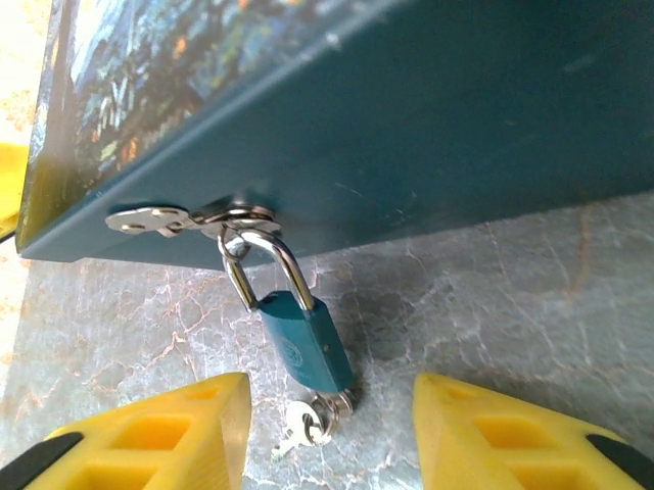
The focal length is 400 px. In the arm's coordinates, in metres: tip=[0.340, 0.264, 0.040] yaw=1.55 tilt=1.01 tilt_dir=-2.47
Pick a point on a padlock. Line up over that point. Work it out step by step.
Padlock: at (302, 346)
Spot straight below the gripper: (392, 384)
Error right in the image: about -0.010 m
Error up in the image: about 0.011 m
Image right, in the arm's axes = (cos(yaw), sin(yaw)) = (cos(1.55), sin(1.55)) = (0.021, 1.000)
Image up, in the arm's axes = (-sin(yaw), cos(yaw)) = (-1.000, 0.021)
Move = error right * image right + error up * image up = -0.010 * (0.021, 1.000) + 0.011 * (-1.000, 0.021) = (-0.011, -0.010) m
New position = tip + move = (0.340, 0.264) + (-0.011, -0.010) = (0.329, 0.254) m
Length of the move = sqrt((-0.011)^2 + (-0.010)^2) = 0.015 m
Already lined up (within 0.02 m)? 0.015 < 0.02, so yes
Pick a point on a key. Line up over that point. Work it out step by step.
Key: at (302, 422)
Spot straight below the gripper: (392, 384)
Error right in the image: about -0.029 m
Error up in the image: about -0.012 m
Image right, in the arm's axes = (cos(yaw), sin(yaw)) = (cos(1.55), sin(1.55)) = (0.021, 1.000)
Image up, in the arm's axes = (-sin(yaw), cos(yaw)) = (-1.000, 0.021)
Move = error right * image right + error up * image up = -0.029 * (0.021, 1.000) + (-0.012) * (-1.000, 0.021) = (0.011, -0.029) m
New position = tip + move = (0.340, 0.264) + (0.011, -0.029) = (0.351, 0.235) m
Length of the move = sqrt(0.011^2 + (-0.029)^2) = 0.031 m
Already lined up (within 0.02 m)? 0.031 >= 0.02, so no
